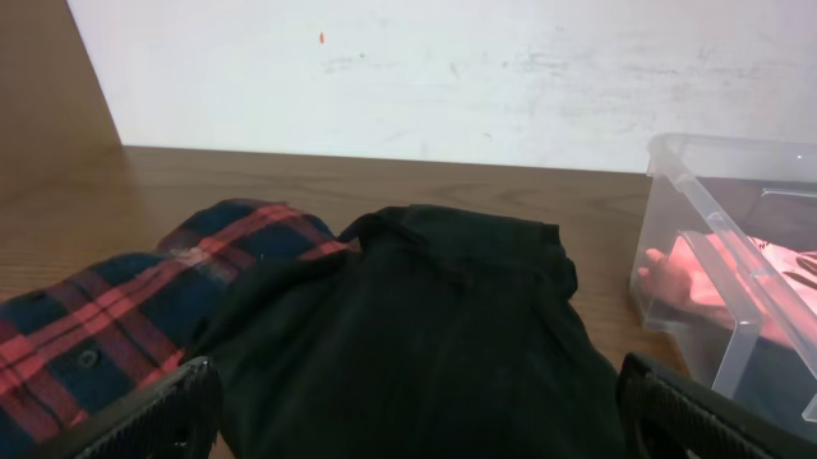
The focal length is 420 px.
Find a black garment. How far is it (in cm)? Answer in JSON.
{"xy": [404, 349], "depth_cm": 26.1}
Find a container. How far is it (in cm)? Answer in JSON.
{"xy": [724, 267], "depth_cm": 23.3}
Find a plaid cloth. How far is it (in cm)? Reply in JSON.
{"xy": [95, 332], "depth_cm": 25.4}
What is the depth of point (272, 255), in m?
0.323
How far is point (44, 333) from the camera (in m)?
0.249
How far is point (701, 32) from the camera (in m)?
0.482
